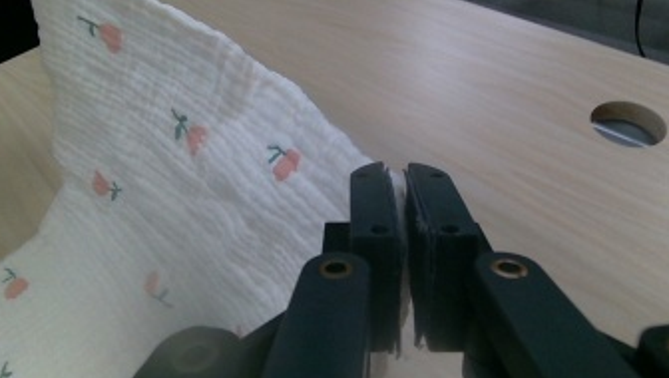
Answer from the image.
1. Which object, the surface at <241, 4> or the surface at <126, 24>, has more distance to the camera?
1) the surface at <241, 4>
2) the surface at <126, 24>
1
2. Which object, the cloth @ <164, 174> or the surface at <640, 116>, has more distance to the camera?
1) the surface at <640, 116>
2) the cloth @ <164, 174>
1
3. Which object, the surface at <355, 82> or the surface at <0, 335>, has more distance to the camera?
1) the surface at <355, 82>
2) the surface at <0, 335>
1
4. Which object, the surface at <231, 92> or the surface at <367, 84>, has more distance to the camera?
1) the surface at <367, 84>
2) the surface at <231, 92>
1
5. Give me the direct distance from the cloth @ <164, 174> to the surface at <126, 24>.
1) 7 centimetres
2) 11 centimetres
1
